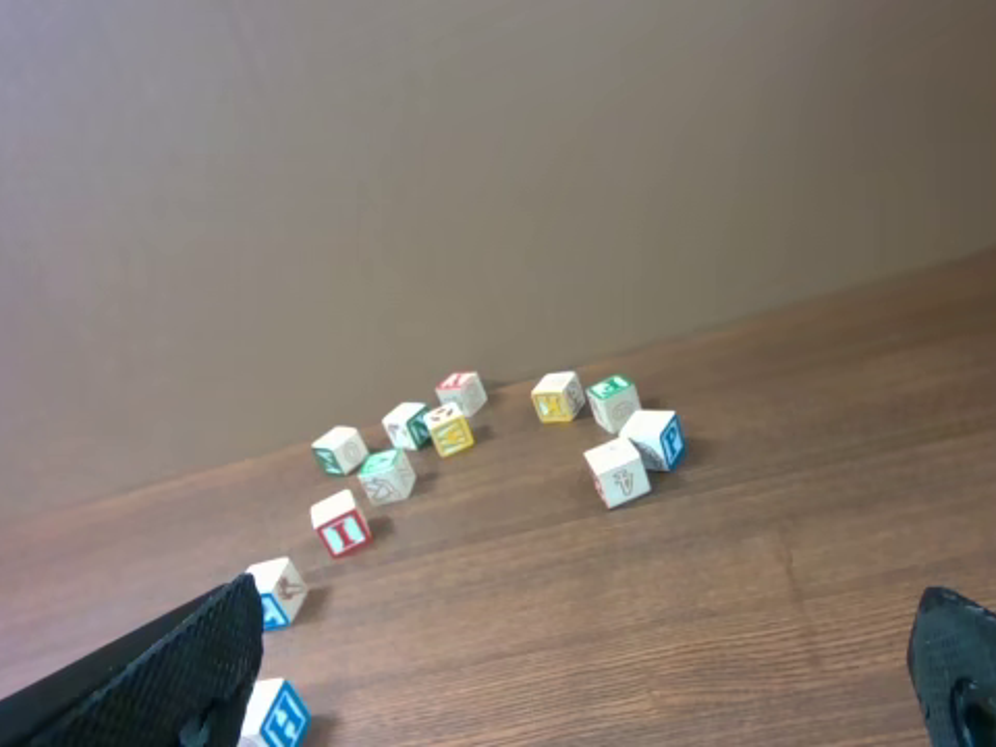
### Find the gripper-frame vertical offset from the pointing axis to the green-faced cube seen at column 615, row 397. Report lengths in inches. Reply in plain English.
For the arm to point straight at the green-faced cube seen at column 615, row 397, its up/down shift in the gripper's own frame is 6.0 in down.

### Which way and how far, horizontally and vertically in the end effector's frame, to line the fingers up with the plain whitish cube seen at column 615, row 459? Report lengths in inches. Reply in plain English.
To line the gripper up with the plain whitish cube seen at column 615, row 459 in its own frame, it should move 0.6 in right and 6.1 in down.

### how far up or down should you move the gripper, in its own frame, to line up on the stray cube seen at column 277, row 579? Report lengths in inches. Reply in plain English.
The gripper's vertical error to the stray cube seen at column 277, row 579, expressed in its own frame, is 8.6 in down.

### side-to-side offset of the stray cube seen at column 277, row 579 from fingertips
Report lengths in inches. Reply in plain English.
The off-center distance of the stray cube seen at column 277, row 579 from the gripper centerline is 7.6 in left.

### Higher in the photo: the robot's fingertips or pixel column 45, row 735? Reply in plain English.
The robot's fingertips are higher in the photo.

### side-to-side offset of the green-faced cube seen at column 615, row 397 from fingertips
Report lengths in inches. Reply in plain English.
The off-center distance of the green-faced cube seen at column 615, row 397 from the gripper centerline is 0.7 in right.

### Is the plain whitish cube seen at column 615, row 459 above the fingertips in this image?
Yes.

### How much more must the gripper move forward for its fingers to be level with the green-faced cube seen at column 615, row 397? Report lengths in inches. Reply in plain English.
The forward distance from the fingertips along the tool axis to the green-faced cube seen at column 615, row 397 is 14.8 in.

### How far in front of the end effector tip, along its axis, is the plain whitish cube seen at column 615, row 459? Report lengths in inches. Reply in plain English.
In the gripper's forward direction, the gap from the tips to the plain whitish cube seen at column 615, row 459 measures 11.4 in.

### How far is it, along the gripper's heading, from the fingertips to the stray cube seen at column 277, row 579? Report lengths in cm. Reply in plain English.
In the gripper's forward direction, the gap from the tips to the stray cube seen at column 277, row 579 measures 25.1 cm.

